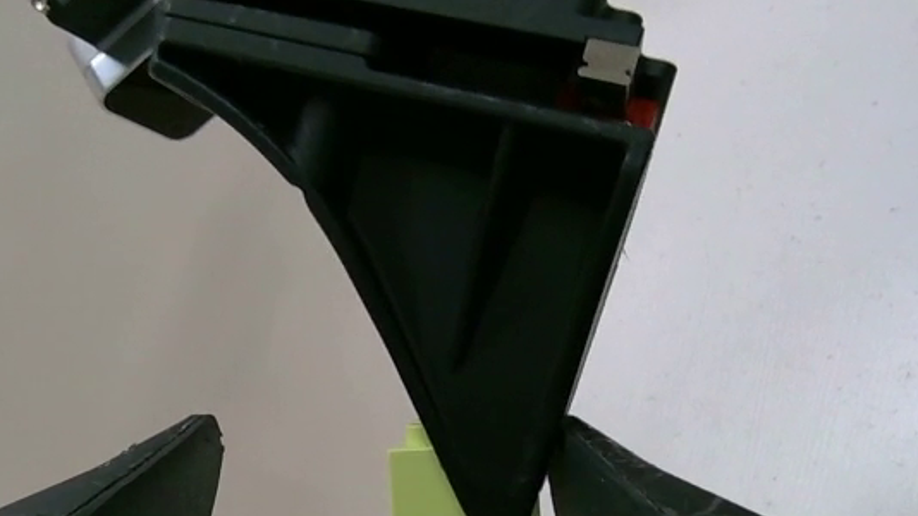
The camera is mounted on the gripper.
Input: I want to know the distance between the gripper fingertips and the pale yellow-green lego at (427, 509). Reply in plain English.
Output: Right now, the pale yellow-green lego at (427, 509) is 2.1 cm from the gripper tips.
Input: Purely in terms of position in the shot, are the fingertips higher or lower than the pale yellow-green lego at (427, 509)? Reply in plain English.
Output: In the shot, the fingertips appear higher than the pale yellow-green lego at (427, 509).
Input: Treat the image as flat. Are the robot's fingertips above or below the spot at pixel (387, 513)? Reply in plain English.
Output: The robot's fingertips appear above the spot at pixel (387, 513) in the image.
